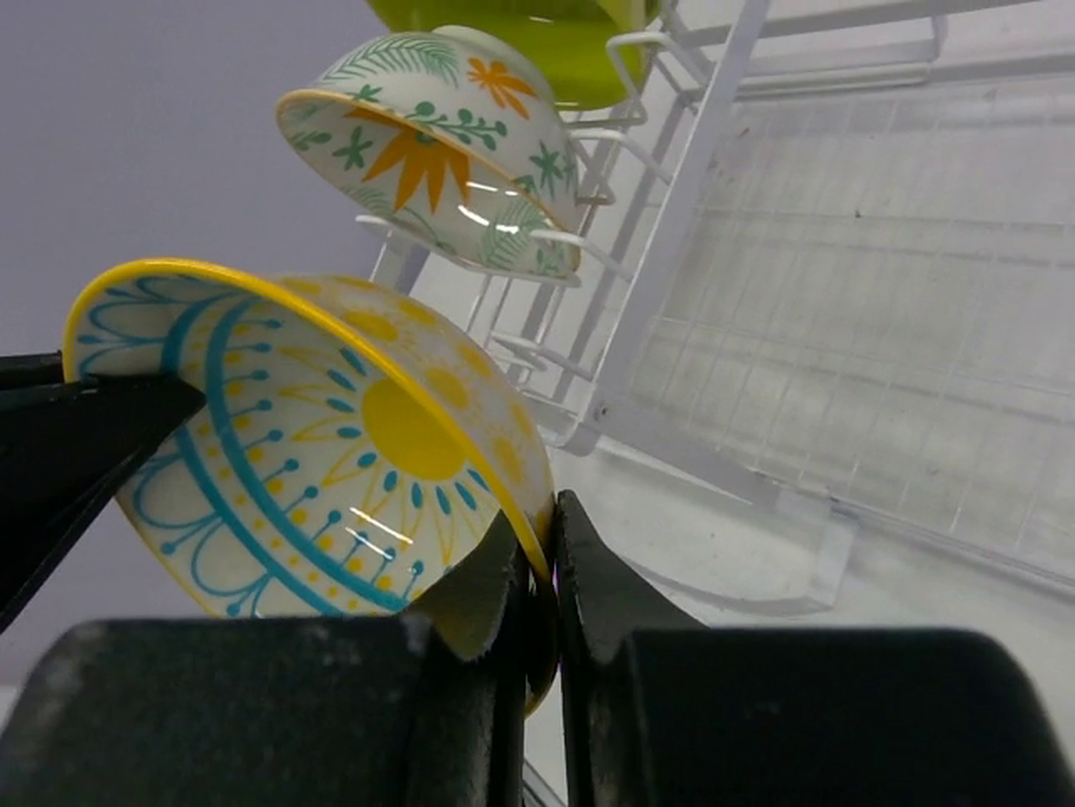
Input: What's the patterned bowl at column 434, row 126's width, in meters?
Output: The patterned bowl at column 434, row 126 has a width of 0.088 m.
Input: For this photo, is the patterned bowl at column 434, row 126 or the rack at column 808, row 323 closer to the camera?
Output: Weighing the patterned bowl at column 434, row 126 against the rack at column 808, row 323 for camera distance, the nearer is the patterned bowl.
